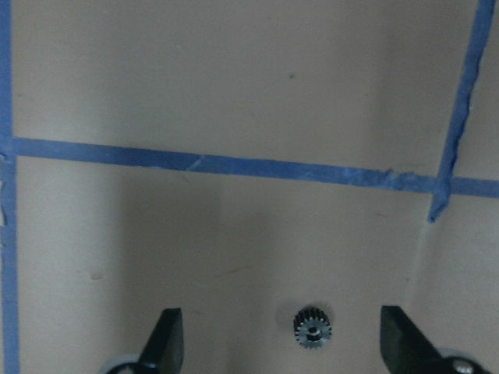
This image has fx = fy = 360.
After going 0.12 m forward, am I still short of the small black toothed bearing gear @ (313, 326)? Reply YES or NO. NO
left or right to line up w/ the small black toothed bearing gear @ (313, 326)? Right
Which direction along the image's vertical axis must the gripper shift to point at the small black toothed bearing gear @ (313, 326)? Down
